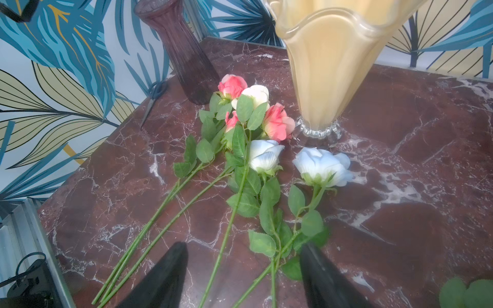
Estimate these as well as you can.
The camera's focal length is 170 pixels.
Prompt: Where should a highlight box go to cover the marble, right or left?
Response: Right.

Prompt: Which side of the marble, left or right from the camera's view, is nearer to the green stem at [247, 167] for a hand to reach in?
Response: Left.

Prompt: A list of the two items meant to run from left to right was accidentally written right to left. Which item heads that mistaken list, the white rose at [315, 163] or the orange rose stem at [225, 173]?
Response: The white rose.

Prompt: Rotate this image 180 degrees: would the marble then appear higher than the green stem at [247, 167]?
Response: Yes.

